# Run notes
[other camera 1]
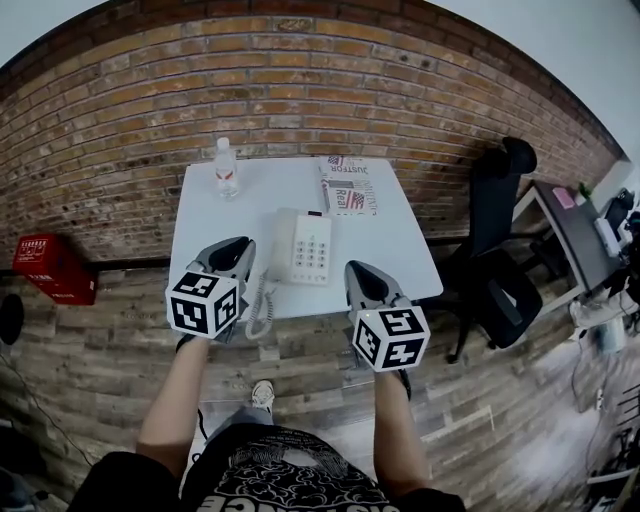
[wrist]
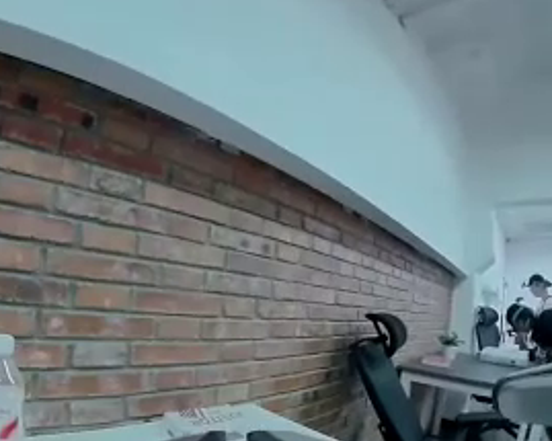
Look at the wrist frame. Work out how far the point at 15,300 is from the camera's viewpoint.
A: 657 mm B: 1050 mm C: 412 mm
C
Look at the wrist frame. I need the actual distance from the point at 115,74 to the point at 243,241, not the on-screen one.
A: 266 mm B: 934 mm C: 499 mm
C
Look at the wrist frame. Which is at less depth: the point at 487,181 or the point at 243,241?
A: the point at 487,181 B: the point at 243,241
B
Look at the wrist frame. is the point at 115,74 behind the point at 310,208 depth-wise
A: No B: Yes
A
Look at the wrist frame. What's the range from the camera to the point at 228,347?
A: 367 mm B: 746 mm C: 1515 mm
B
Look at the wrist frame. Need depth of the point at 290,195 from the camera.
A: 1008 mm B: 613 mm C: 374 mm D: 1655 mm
A
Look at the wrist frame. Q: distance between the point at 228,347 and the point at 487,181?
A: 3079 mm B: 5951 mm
A
